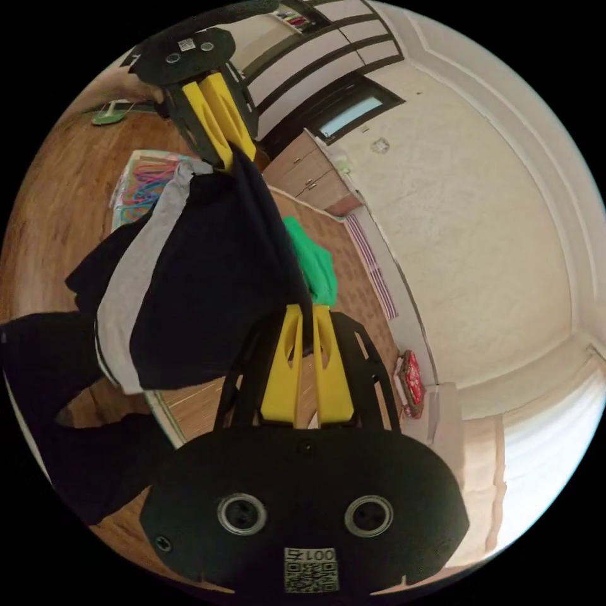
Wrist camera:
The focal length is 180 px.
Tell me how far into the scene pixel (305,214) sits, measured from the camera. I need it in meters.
1.24 meters.
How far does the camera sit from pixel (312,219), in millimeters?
1300 millimeters.
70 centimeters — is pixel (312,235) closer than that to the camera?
No.
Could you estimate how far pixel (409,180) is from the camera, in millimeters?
1393 millimeters.
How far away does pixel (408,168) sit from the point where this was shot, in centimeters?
135 centimeters.
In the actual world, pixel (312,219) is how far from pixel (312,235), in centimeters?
22 centimeters.
